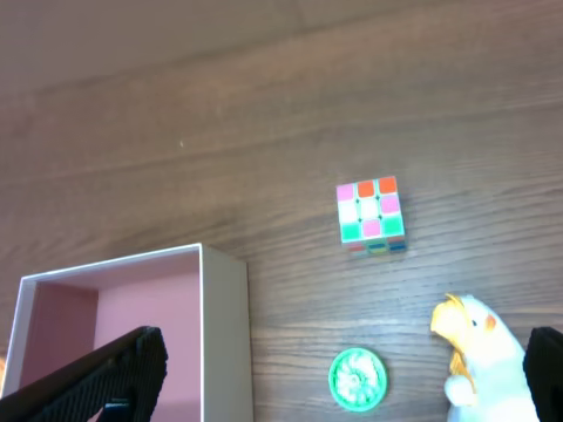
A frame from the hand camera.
axial distance tip to the colour-tiled puzzle cube	22.9 cm
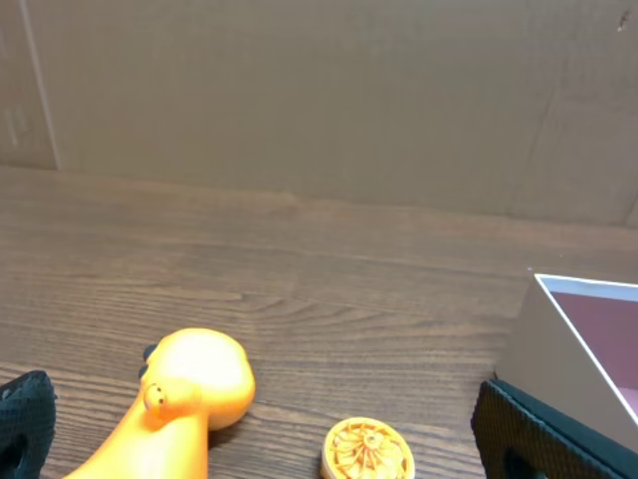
axial distance tip to the yellow disc	10.1 cm
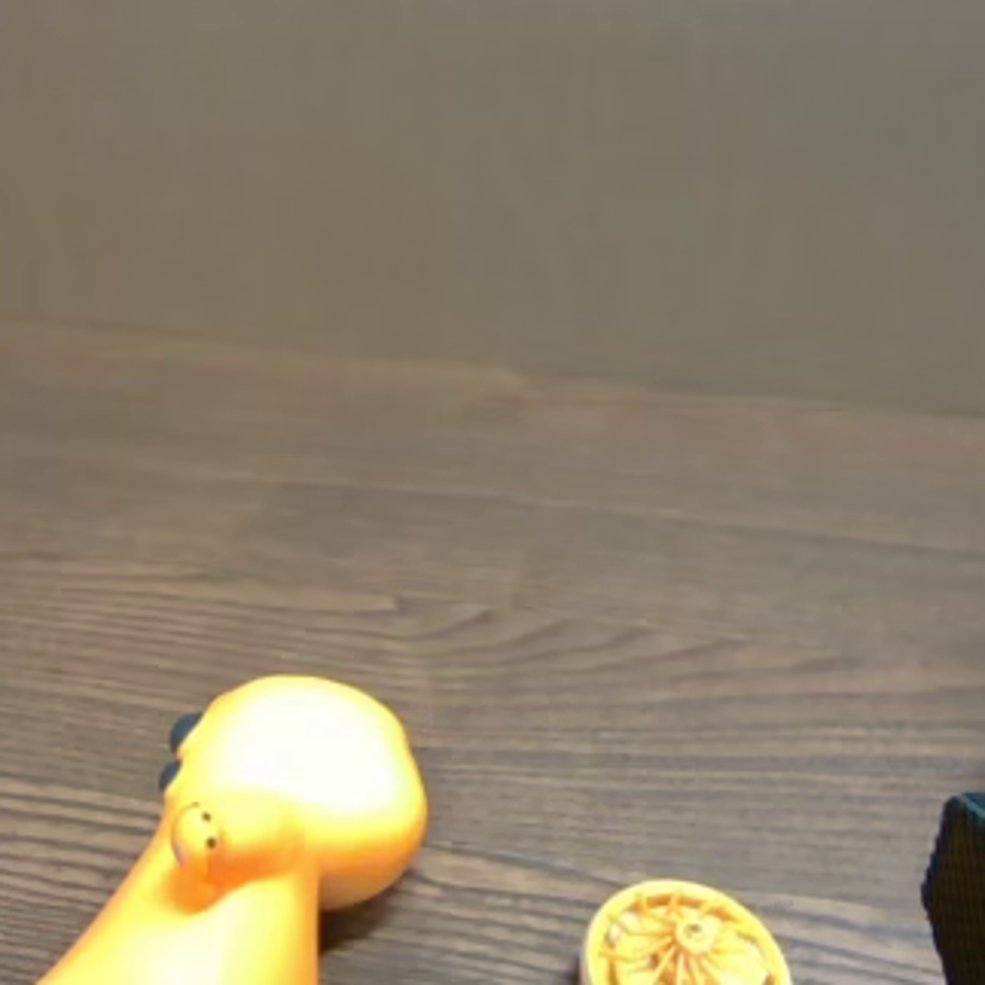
axial distance tip to the yellow disc	10.1 cm
